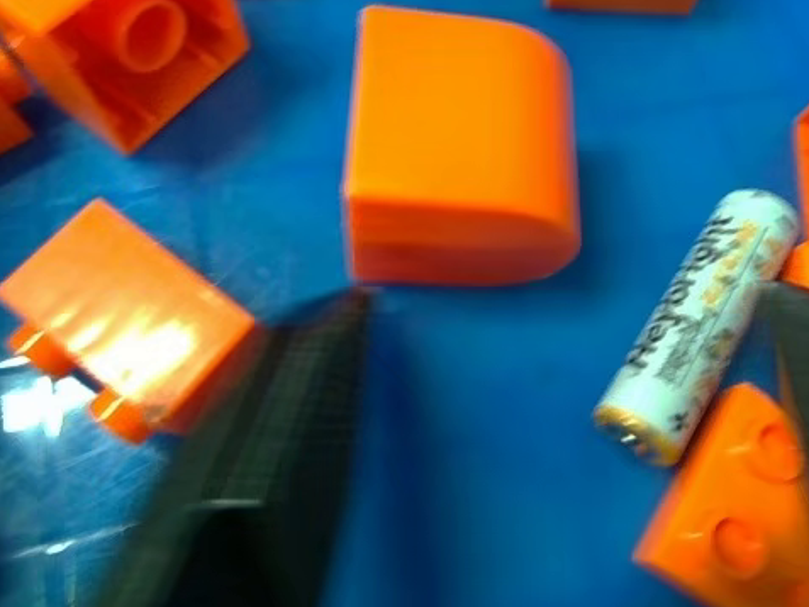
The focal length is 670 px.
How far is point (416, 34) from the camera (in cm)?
9.8
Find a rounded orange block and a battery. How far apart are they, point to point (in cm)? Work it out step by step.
Rounded orange block: at (458, 146), depth ≈ 9.1 cm
Battery: at (696, 326), depth ≈ 10.2 cm
Offset across the image ≈ 4.4 cm
Depth offset = 10.2 − 9.1 = 1.1 cm
Total distance = √(offset across the image² + depth offset²) = √(4.4² + 1.1²) = 4.5 cm
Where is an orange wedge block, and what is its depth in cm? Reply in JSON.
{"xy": [760, 555], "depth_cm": 9.1}
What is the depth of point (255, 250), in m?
0.110
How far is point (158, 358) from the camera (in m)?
0.087
